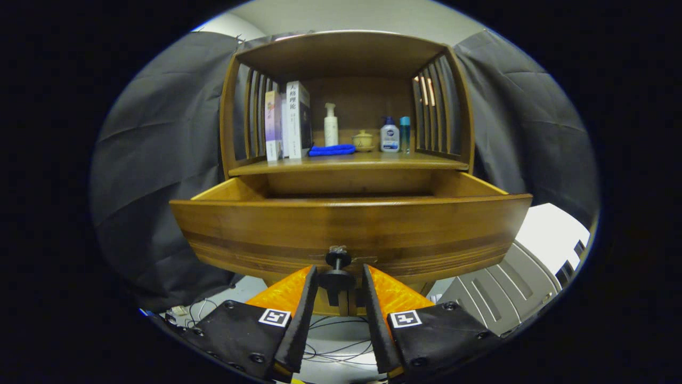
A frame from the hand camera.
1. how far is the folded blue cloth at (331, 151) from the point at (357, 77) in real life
A straight line from the point at (357, 77) to the folded blue cloth at (331, 151) would be 38.4cm long.
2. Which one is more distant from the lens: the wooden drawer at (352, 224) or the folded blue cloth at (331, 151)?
Depth comparison of the wooden drawer at (352, 224) and the folded blue cloth at (331, 151): the farther is the folded blue cloth.
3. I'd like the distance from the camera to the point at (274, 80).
From where the picture was taken, the point at (274, 80) is about 45.9cm away.
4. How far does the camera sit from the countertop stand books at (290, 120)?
The estimated depth of the countertop stand books at (290, 120) from the camera is 40.6cm.
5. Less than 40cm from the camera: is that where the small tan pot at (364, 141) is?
No
